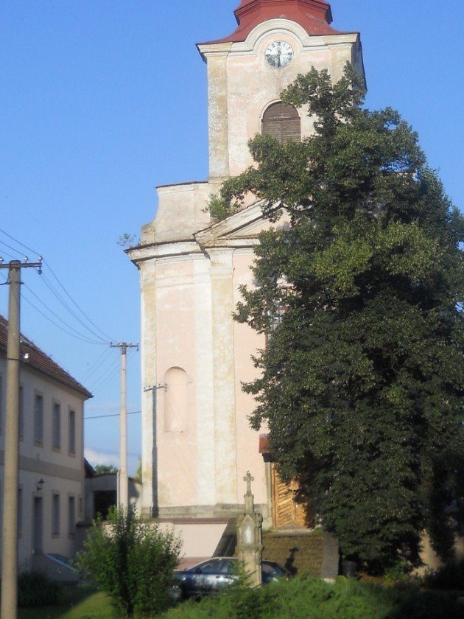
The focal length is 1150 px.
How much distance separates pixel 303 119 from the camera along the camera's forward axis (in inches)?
1361

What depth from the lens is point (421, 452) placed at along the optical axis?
81.3 ft

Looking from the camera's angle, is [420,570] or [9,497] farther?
[420,570]

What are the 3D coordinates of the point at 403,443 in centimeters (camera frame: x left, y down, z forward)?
(-364, 284, 2429)

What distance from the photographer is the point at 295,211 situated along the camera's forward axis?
995 inches

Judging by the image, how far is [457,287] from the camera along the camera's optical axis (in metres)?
25.9

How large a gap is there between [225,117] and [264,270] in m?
11.8

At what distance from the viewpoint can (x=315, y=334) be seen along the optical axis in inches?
960

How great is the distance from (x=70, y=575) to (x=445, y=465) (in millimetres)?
17654

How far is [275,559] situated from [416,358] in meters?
8.24

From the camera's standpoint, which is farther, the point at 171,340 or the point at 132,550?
the point at 171,340

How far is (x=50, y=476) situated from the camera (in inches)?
1601

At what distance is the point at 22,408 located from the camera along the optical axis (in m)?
37.6

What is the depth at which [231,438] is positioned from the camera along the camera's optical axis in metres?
32.8

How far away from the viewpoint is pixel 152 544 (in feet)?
71.5

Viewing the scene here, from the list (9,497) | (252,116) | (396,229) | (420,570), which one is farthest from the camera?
(252,116)

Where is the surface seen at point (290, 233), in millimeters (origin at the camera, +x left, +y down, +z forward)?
(-1281, -1653, 25042)

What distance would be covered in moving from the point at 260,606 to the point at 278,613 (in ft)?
0.97

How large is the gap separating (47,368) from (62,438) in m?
3.34

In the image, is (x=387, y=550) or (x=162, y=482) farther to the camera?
(x=162, y=482)

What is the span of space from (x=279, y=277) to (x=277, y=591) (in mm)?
8915

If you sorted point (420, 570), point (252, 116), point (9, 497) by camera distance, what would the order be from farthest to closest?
point (252, 116) > point (420, 570) > point (9, 497)

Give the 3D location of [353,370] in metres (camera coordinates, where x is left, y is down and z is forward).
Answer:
(-2.50, 1.24, 23.52)
